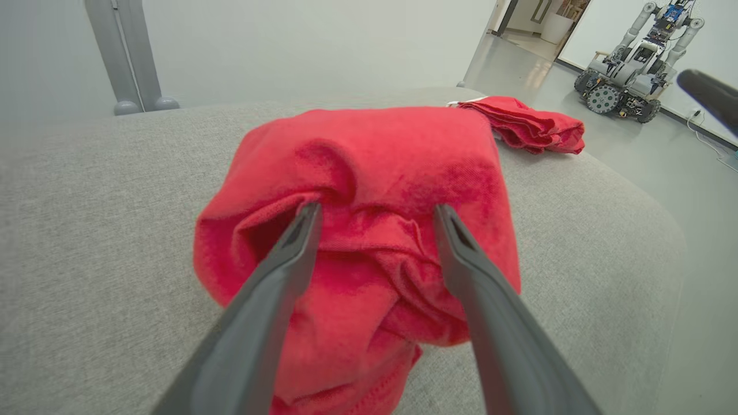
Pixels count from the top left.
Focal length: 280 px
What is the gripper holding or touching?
Its two fingers are at a crumpled red cloth and seem to be touching it, though a firm grip isn't clear.

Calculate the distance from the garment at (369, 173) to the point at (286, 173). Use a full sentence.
The direct distance between the garment at (369, 173) and the point at (286, 173) works out to 3 centimetres.

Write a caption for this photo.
A gripper reaches for crumpled red fabric on a grey surface, with a wheeled robot in the background.

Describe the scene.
A crumpled piece of red fabric sits on a grey, textured surface, with two dark gripper fingers reaching over it. Another folded red cloth lies farther back near the edge of the surface. In the background, a wheeled robot with arms stands on a shiny floor near a white wall.

